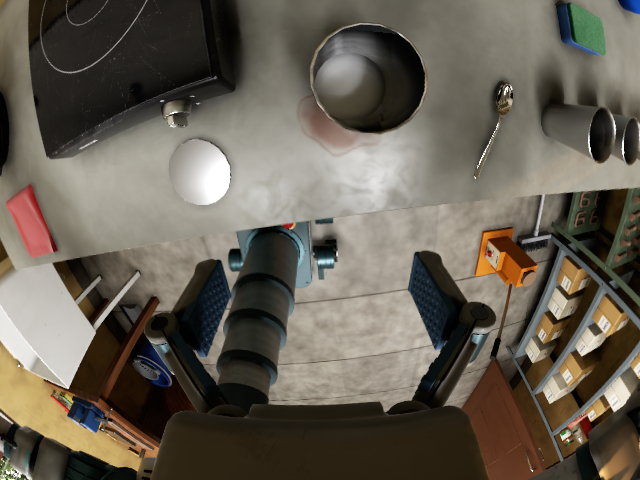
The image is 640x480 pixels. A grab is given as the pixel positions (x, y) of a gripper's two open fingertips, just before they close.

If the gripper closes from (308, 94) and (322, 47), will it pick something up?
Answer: No

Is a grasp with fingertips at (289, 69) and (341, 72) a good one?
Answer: Yes

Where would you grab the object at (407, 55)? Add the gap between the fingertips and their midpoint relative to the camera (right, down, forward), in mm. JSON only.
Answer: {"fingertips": [[332, 24], [348, 52]], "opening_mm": 27, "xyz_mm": [16, -156, 167]}

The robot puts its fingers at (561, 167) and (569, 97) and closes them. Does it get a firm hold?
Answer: No

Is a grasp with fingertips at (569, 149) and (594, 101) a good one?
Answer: Yes

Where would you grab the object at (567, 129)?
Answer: [[581, 162], [588, 97]]

